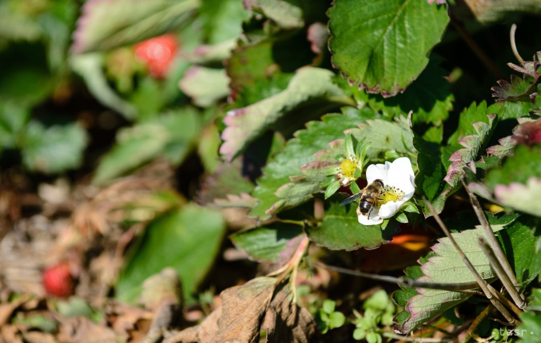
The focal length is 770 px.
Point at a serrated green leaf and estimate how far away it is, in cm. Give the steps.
Location: (277, 108)
Opposite edges: (220, 148), (332, 74)
Span in pixels = √((332 − 220)² + (148 − 74)²) = 134 px
True span ≈ 5.6 cm
Distance from the camera = focal length × true span ÷ span in pixels = 770 × 5.6 ÷ 134 = 32.2 cm
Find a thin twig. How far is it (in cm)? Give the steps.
Location: (408, 281)
Opposite edges: (314, 264), (482, 293)
Span in pixels = √((482 − 314)² + (293 − 264)²) = 170 px
True span ≈ 5.9 cm
Distance from the camera = focal length × true span ÷ span in pixels = 770 × 5.9 ÷ 170 = 26.7 cm
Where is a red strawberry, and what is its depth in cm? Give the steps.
Location: (157, 53)
Opposite edges: (147, 66), (171, 35)
Span in pixels = √((171 − 147)² + (66 − 35)²) = 39 px
True span ≈ 2.6 cm
Distance from the camera = focal length × true span ÷ span in pixels = 770 × 2.6 ÷ 39 = 51.3 cm
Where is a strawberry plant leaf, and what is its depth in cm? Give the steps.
Location: (328, 160)
Opposite edges: (266, 211), (403, 123)
Span in pixels = √((403 − 266)² + (211 − 123)²) = 163 px
True span ≈ 6.2 cm
Distance from the camera = focal length × true span ÷ span in pixels = 770 × 6.2 ÷ 163 = 29.3 cm
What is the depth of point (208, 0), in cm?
40.0
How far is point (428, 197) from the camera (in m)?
0.27
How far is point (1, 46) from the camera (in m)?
0.50
